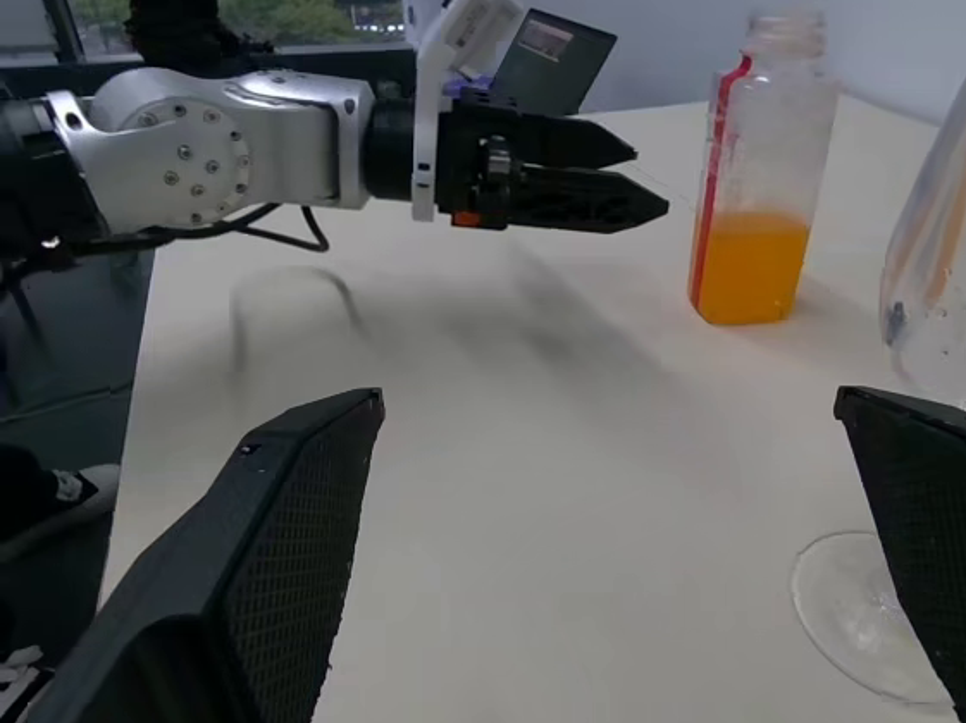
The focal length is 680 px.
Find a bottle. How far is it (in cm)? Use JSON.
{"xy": [770, 121], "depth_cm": 32.2}
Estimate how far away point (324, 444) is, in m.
0.079
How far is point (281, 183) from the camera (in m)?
0.321
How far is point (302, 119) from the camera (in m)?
0.311
